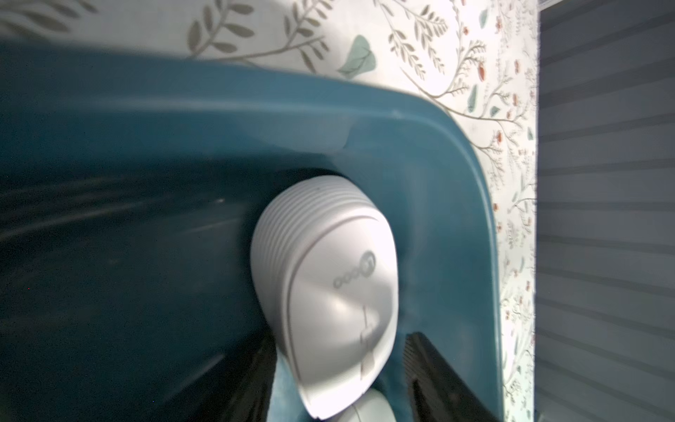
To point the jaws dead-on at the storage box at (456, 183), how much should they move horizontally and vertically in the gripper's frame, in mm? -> 43 to the right, 58 up
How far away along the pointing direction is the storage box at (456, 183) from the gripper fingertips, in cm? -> 2
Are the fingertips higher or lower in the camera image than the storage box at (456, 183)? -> lower
